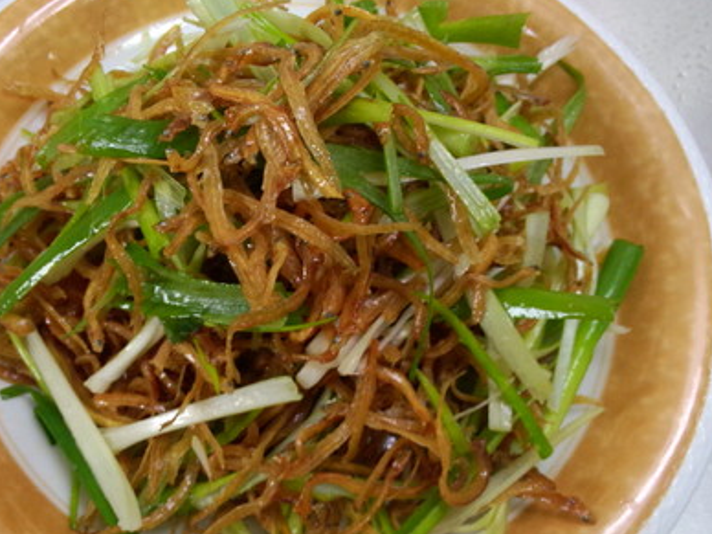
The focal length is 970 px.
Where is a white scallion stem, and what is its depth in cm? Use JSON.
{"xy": [87, 435], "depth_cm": 26.4}
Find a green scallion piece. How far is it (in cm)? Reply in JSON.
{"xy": [494, 377], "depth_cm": 26.0}
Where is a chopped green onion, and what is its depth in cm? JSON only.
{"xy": [105, 509], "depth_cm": 26.3}
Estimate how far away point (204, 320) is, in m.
0.248
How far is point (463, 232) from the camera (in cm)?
25.2
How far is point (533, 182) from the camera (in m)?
0.287
